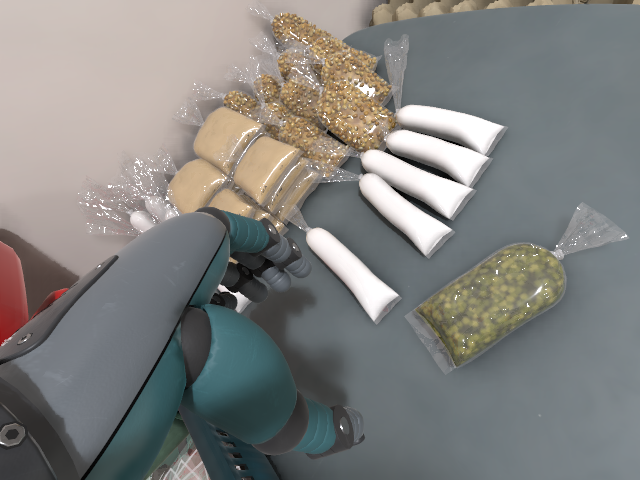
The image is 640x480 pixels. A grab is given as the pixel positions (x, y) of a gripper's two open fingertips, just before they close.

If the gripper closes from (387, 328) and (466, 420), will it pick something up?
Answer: No

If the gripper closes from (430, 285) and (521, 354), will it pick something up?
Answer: Yes

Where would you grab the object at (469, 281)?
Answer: [[464, 267], [534, 341]]

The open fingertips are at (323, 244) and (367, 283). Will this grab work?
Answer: No

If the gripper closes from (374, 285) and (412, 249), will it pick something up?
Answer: No

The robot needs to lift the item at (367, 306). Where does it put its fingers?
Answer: [[329, 280], [362, 246]]

